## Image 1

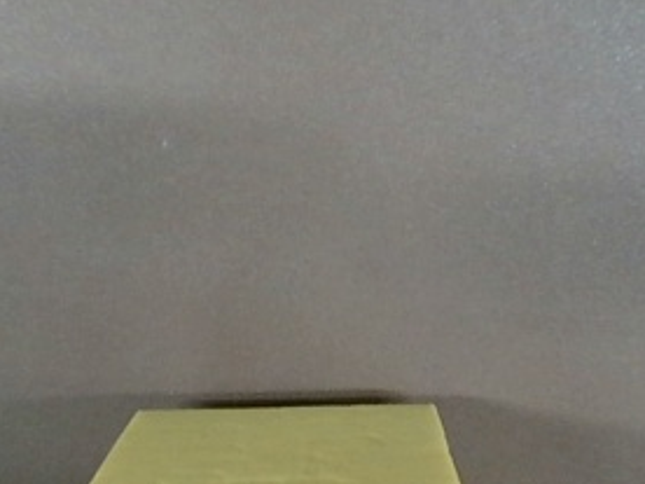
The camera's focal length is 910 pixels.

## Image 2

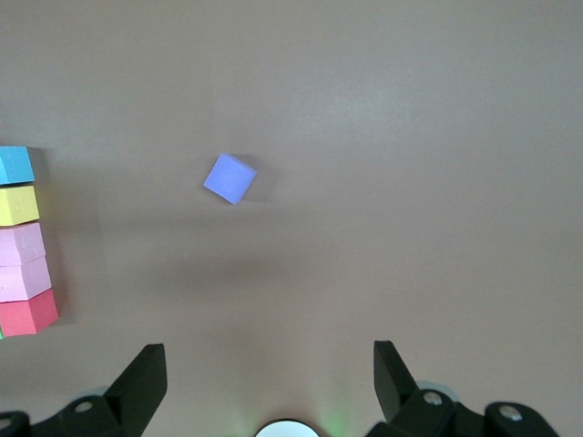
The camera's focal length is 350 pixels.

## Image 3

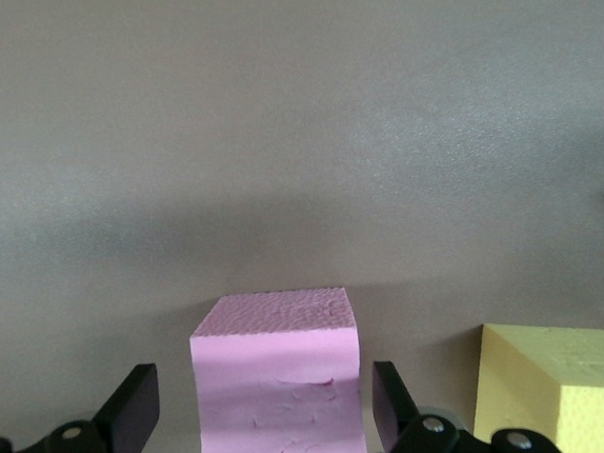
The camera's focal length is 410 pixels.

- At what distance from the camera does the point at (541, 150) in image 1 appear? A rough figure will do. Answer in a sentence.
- The depth is 187mm.
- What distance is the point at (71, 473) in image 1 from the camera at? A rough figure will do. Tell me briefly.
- Estimated at 199mm.
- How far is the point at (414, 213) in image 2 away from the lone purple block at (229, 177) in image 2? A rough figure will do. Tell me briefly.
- 326mm or so.
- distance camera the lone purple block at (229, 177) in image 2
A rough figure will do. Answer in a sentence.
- I'd say 557mm.
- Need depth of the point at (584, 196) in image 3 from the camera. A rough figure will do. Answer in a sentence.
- I'd estimate 192mm.
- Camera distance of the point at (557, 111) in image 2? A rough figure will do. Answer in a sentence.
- It's about 586mm away.
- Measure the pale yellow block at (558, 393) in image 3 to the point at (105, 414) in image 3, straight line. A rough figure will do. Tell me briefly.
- Somewhere around 145mm.
